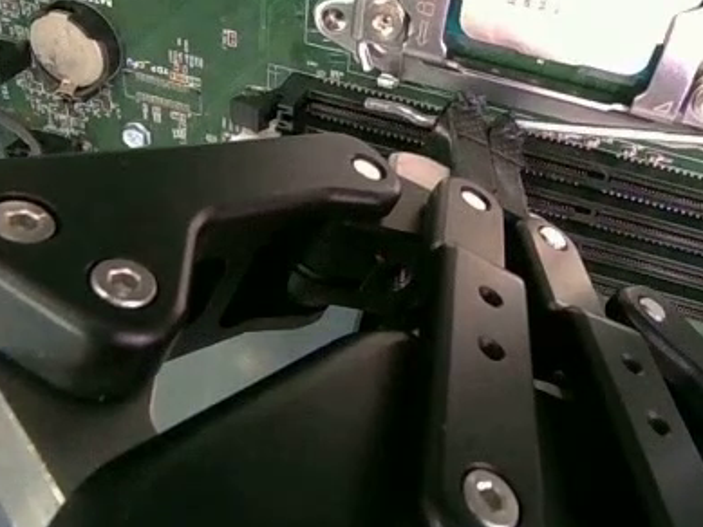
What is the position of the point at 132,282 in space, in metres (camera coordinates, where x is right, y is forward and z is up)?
(-0.022, 0.074, -0.002)

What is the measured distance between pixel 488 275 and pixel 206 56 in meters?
0.107

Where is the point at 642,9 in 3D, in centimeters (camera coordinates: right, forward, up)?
(5.4, 12.7, 4.7)

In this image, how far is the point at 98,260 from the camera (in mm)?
75

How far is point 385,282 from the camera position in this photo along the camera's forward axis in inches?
4.40

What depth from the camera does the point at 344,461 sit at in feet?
0.232

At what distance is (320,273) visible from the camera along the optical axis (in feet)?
0.359

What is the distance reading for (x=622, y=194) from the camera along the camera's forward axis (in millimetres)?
159

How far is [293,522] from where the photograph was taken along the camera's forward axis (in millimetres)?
64

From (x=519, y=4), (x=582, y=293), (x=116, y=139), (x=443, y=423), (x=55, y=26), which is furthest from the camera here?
(x=116, y=139)

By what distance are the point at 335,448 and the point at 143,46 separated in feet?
0.448

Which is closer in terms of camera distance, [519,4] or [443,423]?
[443,423]

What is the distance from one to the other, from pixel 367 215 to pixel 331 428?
4.1 centimetres

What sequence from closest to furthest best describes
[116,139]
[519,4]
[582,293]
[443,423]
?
[443,423] → [582,293] → [519,4] → [116,139]

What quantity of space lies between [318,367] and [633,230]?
4.36 inches

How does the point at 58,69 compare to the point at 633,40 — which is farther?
the point at 58,69

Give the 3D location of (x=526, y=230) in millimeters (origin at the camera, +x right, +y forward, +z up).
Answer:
(30, 119, 6)

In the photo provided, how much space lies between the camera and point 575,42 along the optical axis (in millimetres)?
134

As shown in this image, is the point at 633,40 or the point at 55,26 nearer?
the point at 633,40

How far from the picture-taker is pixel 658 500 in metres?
0.071

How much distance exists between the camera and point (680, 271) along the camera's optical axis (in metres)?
0.167

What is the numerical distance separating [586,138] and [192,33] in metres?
0.095

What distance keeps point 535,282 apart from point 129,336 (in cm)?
6.3
